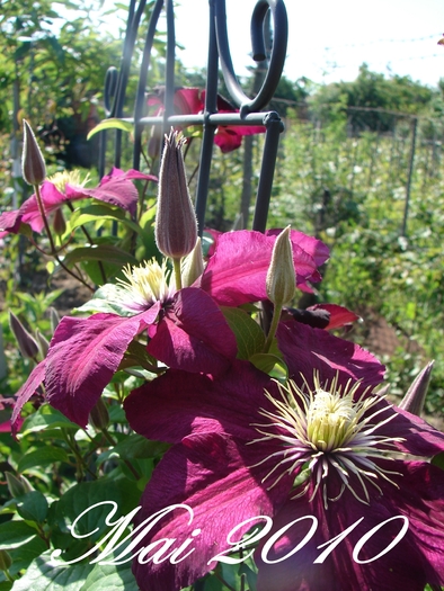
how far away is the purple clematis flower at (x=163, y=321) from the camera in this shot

It's about 13.2 in away.

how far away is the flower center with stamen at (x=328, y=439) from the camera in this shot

It's about 12.0 in away.

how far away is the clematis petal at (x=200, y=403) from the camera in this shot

It's about 12.5 in away.

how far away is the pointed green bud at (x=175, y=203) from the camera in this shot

It's about 13.1 in away.

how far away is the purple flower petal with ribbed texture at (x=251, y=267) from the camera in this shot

It's about 13.8 in away.

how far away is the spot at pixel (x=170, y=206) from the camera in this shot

It's about 13.1 in away.

